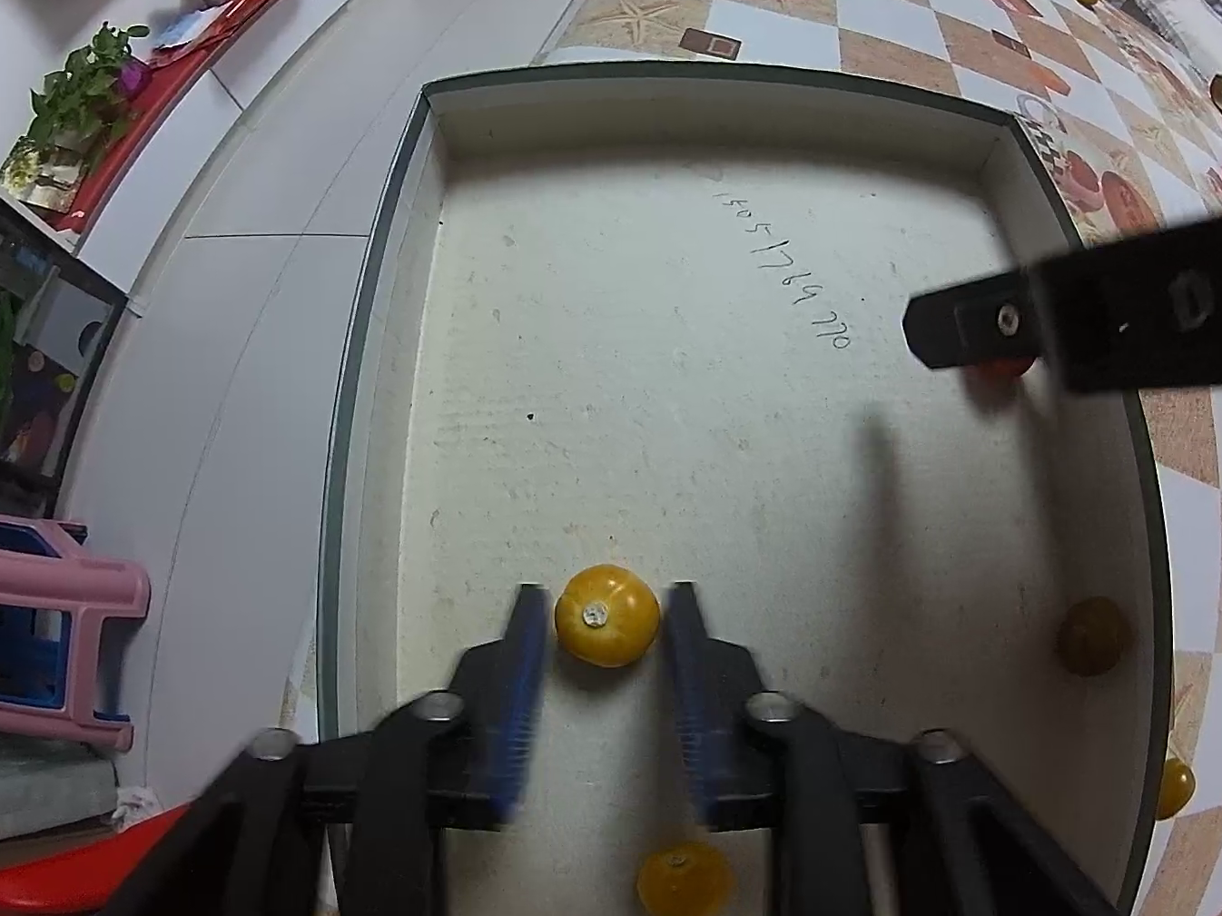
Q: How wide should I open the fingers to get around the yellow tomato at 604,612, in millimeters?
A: 22 mm
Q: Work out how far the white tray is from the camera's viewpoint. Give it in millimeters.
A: 158 mm
